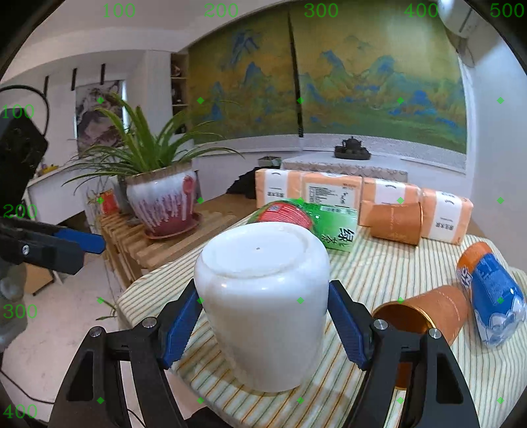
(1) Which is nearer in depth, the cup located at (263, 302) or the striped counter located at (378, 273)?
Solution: cup
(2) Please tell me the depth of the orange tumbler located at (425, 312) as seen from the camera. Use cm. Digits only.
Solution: 8.7
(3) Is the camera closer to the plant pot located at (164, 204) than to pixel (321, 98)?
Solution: yes
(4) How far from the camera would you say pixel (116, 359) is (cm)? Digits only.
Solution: 5.6
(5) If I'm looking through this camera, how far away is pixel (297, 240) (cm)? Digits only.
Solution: 10.3
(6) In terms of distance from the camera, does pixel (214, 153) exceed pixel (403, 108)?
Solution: yes
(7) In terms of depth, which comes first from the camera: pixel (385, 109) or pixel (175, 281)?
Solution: pixel (175, 281)
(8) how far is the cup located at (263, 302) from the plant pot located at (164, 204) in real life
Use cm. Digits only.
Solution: 35.1
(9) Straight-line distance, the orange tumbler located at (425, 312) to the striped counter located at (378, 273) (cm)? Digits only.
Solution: 15.4
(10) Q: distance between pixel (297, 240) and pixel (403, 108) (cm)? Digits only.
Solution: 175.3
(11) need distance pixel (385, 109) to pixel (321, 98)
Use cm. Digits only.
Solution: 55.5
